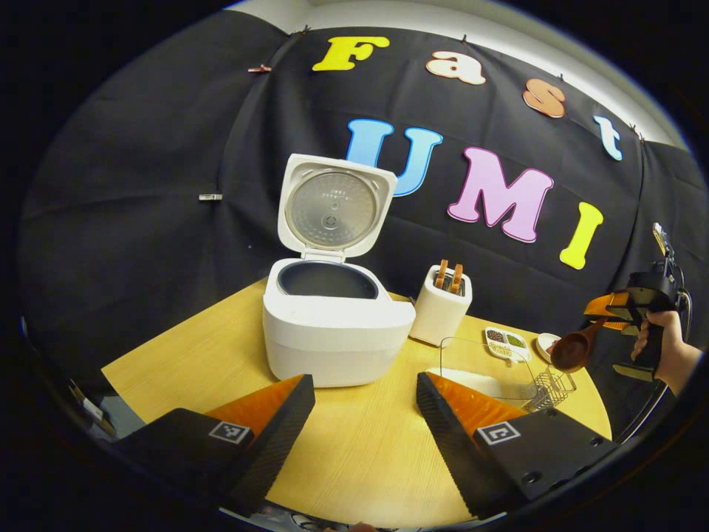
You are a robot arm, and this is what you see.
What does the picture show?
A wide-angle view past two gripper jaws shows a wooden table with an open white rice cooker, a white toaster and some small dishes, in front of a black curtain with colourful letters.
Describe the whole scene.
A light wooden table holds a white rice cooker with its lid up, a white toaster with brown slices in it, and a few small containers. Behind it, a black curtain carries large colourful letters reading "Fast UMI". On the right, a person's hand holds a black and orange gripper that has a brown ladle in its jaws.
From the camera's point of view, is pixel (399, 349) or pixel (223, 112) farther away?
pixel (223, 112)
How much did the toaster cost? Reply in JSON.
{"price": null, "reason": "The photo doesn't show what it cost."}
Measure how far pixel (218, 340) and the bench located at (361, 442) are from each other. I need it in centimetres. Just the number.
35.4
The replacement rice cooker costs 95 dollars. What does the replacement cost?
95 dollars
